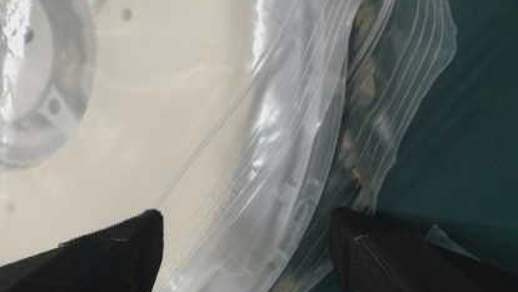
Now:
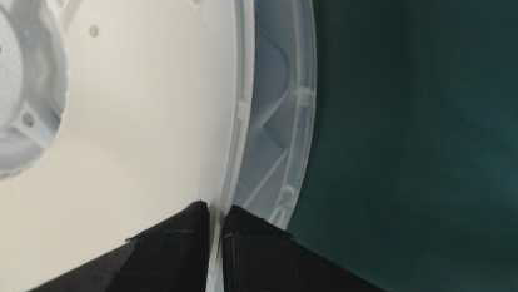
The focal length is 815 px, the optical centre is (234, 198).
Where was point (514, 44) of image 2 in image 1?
out of view
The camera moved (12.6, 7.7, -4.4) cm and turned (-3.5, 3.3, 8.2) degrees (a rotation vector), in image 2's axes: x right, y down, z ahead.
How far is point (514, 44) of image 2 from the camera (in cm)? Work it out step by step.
Match in image 1: out of view, so can't triangulate
Depth ≈ 13.9 cm
